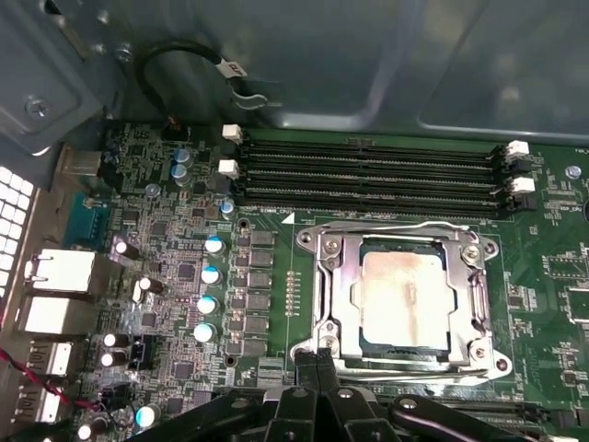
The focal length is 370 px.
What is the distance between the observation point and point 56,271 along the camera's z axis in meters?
0.149

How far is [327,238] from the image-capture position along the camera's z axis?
0.180 metres

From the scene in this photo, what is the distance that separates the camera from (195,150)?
0.199 m

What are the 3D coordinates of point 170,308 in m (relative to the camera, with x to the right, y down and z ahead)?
(-0.058, 0.040, 0.174)

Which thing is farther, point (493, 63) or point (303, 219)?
point (303, 219)

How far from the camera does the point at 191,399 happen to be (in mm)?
162

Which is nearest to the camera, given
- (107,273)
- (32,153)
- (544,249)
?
(32,153)

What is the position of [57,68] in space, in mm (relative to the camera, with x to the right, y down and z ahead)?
(-81, -54, 124)

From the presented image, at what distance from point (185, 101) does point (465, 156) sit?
150 millimetres

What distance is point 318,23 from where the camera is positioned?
139 mm

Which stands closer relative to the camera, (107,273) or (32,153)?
(32,153)

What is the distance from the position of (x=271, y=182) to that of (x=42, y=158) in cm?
10.2

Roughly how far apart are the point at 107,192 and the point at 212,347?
0.314 feet

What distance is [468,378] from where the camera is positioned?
0.164 m

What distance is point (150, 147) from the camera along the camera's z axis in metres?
0.199

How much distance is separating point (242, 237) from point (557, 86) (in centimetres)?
16.0

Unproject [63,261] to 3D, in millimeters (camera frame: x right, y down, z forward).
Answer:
(-95, 15, 150)

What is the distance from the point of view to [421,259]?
0.576 ft

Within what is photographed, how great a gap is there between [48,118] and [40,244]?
56 mm

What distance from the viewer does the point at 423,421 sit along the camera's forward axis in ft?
0.328

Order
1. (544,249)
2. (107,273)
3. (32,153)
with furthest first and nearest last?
1. (544,249)
2. (107,273)
3. (32,153)

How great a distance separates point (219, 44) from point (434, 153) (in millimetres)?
122

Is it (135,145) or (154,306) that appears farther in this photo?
(135,145)
